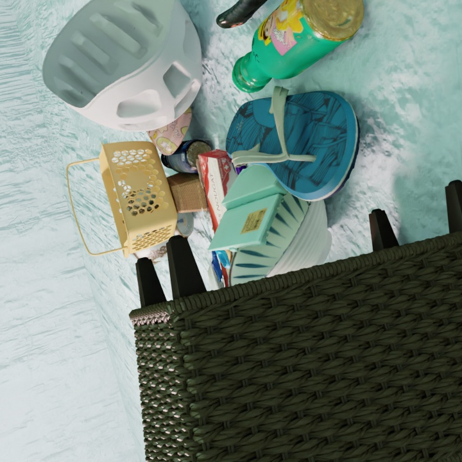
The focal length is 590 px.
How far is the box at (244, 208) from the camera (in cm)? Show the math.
Opposite edges: (262, 165), (221, 250)
Actual span parallel to the image plane ~ 12.5 cm
Span in pixels = sqrt((262 - 221)**2 + (250 - 165)**2) = 94 px
Depth = focal length * actual span / span in pixels = 590 * 12.5 / 94 = 78.5 cm
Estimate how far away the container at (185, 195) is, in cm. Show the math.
Opposite edges: (181, 173), (193, 212)
Actual span parallel to the image plane ~ 7.4 cm
Span in pixels = sqrt((193 - 181)**2 + (212 - 173)**2) = 41 px
Depth = focal length * actual span / span in pixels = 590 * 7.4 / 41 = 106.5 cm
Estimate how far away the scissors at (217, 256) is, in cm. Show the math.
Opposite edges: (211, 215), (222, 286)
Actual span parallel to the image plane ~ 12.2 cm
Span in pixels = sqrt((222 - 211)**2 + (286 - 215)**2) = 72 px
Depth = focal length * actual span / span in pixels = 590 * 12.2 / 72 = 100.0 cm
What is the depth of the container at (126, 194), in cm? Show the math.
Opposite edges: (102, 144), (138, 251)
Actual span parallel to the image plane ~ 20.0 cm
Span in pixels = sqrt((138 - 102)**2 + (251 - 144)**2) = 113 px
Depth = focal length * actual span / span in pixels = 590 * 20.0 / 113 = 104.4 cm
